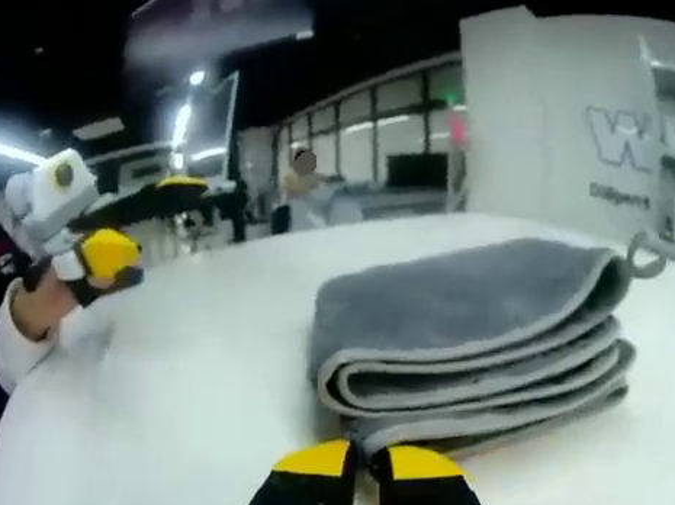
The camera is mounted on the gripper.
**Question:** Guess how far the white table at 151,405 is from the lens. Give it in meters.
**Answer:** About 0.16 meters.

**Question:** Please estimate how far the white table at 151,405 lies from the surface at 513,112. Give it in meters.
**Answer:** Looks like 2.84 meters.

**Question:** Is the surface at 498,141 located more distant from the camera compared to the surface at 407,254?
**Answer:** yep

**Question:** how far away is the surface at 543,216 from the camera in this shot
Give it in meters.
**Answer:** Depth: 2.13 meters.

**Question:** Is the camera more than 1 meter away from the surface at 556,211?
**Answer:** yep

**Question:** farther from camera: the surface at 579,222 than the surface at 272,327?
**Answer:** yep

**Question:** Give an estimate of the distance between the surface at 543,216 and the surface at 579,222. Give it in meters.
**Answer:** Around 0.33 meters.

